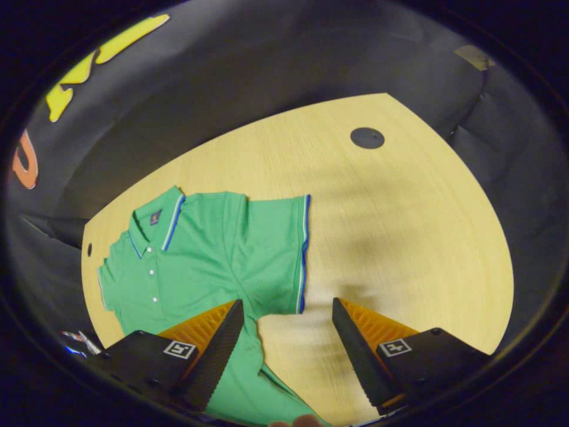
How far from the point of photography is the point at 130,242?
0.304 metres

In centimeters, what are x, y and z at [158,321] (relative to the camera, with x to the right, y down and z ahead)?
(-21.3, 20.4, 21.4)

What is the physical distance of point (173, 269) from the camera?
24.6 centimetres

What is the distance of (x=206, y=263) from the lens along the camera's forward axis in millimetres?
240

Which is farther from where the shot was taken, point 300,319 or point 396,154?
point 396,154

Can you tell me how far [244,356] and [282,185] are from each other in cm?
26.5

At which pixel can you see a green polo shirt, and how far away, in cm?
[199,261], 24.4 cm

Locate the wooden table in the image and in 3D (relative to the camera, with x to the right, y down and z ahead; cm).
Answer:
(406, 237), at (14.1, 3.0, 18.3)

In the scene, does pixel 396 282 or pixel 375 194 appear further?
pixel 375 194

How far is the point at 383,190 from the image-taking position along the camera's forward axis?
21.5 cm

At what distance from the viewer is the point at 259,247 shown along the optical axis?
0.230m

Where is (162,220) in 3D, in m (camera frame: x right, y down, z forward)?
(-0.222, 0.014, 0.293)

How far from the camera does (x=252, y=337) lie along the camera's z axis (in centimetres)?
17.9

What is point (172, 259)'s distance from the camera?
10.02 inches

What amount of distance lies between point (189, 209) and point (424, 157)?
0.386m

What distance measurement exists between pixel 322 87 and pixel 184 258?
421mm

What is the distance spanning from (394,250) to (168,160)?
480mm

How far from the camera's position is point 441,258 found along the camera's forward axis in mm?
158
